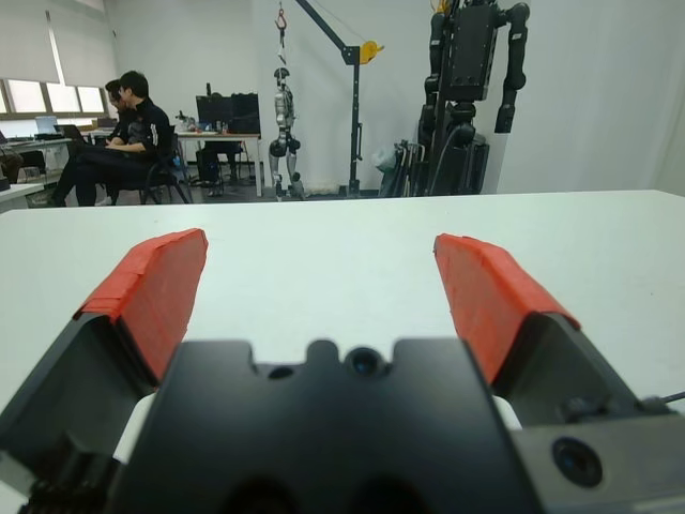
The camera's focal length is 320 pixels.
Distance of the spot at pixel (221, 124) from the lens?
395.0 cm

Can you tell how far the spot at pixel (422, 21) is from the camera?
317.0 cm

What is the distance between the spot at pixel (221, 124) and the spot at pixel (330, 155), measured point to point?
140.8 cm

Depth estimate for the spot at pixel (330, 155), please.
382.3 cm

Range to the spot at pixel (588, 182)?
265.8 cm

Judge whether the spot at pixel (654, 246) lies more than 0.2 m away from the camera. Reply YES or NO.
YES

